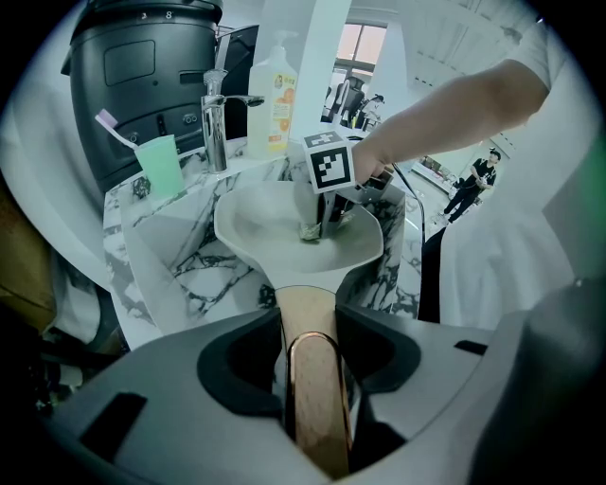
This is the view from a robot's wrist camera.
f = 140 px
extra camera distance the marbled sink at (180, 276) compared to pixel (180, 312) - 4 centimetres.
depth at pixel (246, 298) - 24 centimetres.
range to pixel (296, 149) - 36 centimetres.
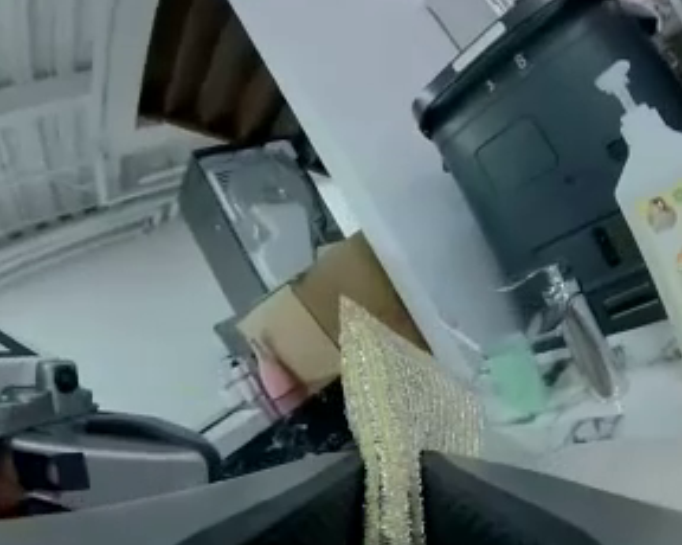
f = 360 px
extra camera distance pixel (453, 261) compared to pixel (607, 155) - 43 centimetres.
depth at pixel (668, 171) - 21 centimetres.
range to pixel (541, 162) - 64 centimetres.
